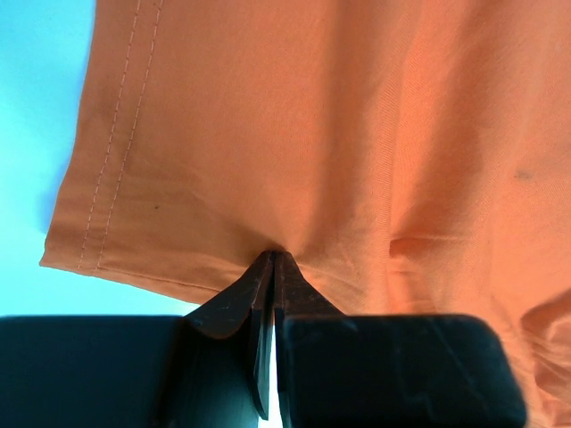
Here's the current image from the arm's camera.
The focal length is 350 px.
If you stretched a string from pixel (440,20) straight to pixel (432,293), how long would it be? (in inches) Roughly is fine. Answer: Approximately 4 in.
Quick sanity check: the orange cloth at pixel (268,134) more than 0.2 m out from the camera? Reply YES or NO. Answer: NO
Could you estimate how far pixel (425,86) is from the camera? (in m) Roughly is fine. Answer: Pixel (425,86) sits about 0.12 m away.
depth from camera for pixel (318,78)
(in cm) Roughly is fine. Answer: 11 cm or so.
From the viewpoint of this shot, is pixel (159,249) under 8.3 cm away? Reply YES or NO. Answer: NO
